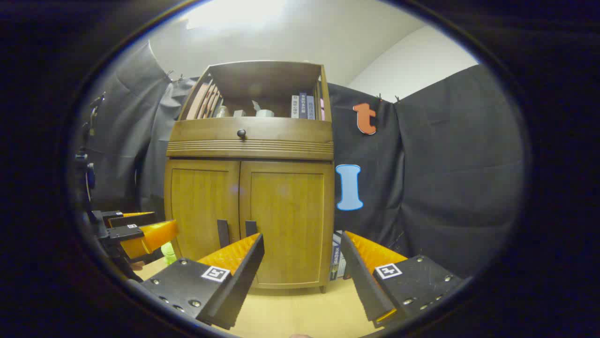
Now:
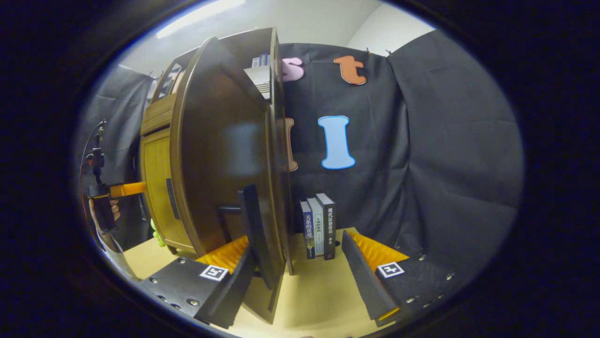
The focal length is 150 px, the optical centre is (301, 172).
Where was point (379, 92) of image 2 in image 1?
[385, 145]
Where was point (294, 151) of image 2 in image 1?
hidden
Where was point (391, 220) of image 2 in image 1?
hidden
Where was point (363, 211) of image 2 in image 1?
hidden
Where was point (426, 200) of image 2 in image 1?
[414, 230]
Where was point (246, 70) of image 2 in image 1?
[309, 127]
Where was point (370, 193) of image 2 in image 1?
[370, 227]
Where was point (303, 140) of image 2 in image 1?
hidden
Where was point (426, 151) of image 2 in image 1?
[416, 194]
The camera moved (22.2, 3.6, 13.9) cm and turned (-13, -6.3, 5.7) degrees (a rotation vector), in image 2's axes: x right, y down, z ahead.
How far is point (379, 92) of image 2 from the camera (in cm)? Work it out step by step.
In image 1: (385, 145)
Lens distortion: too large to triangulate
Estimated depth ≈ 66.0 cm
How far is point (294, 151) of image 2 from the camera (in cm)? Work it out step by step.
In image 1: hidden, so can't triangulate
Estimated depth ≈ 73.4 cm
